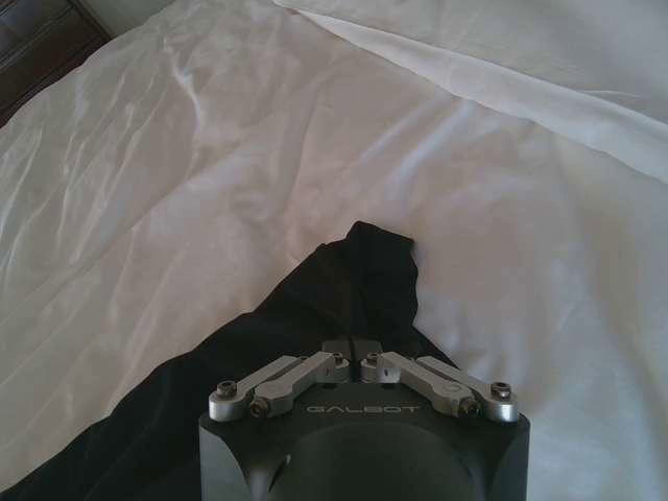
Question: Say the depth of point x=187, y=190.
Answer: about 50.0 cm

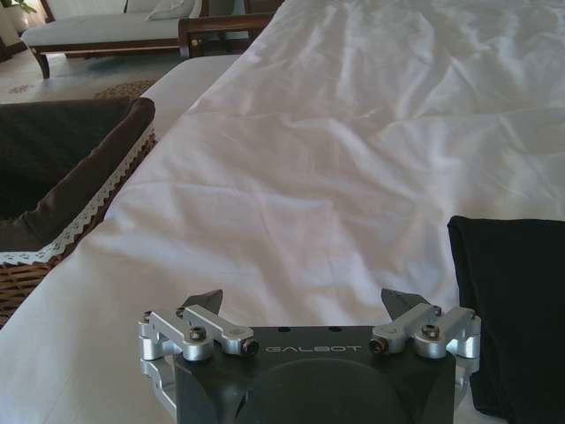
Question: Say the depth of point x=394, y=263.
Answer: about 29.5 cm

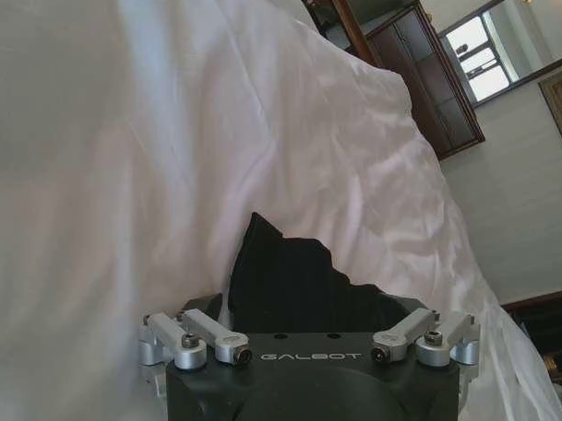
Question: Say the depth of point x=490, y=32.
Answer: about 280.8 cm

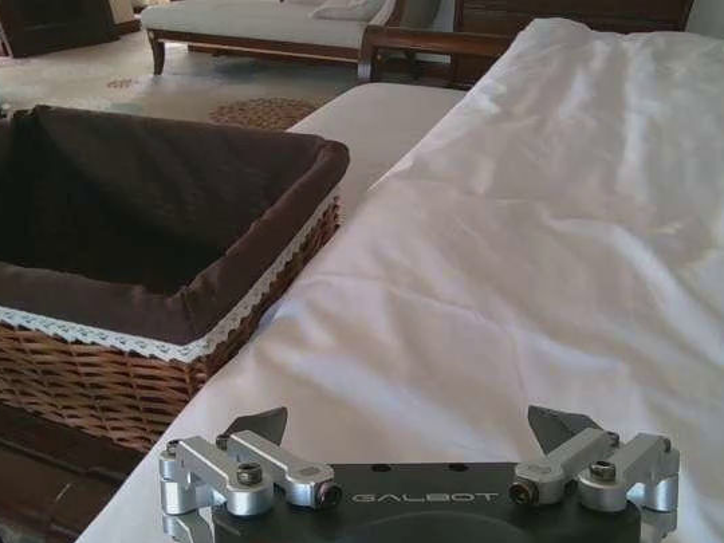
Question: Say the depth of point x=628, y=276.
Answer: about 42.1 cm

